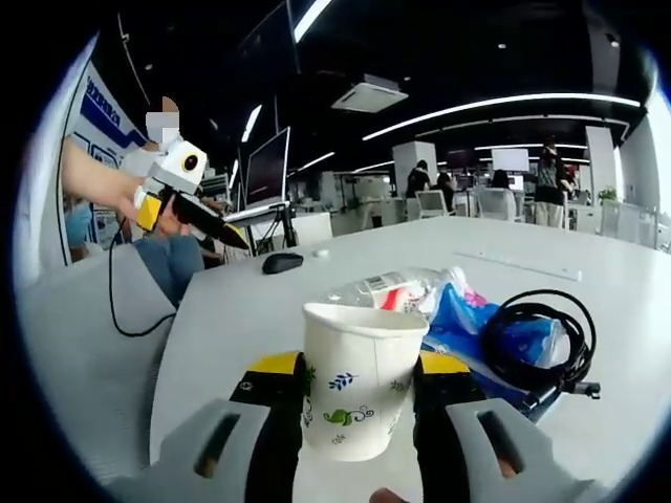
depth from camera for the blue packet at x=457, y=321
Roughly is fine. The depth is 18cm.
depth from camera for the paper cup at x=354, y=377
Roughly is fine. The depth is 8cm.
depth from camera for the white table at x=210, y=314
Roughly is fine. The depth is 29cm.
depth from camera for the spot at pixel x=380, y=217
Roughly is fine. The depth is 489cm.
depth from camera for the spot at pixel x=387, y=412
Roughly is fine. The depth is 8cm.
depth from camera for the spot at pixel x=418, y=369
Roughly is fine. The depth is 9cm.
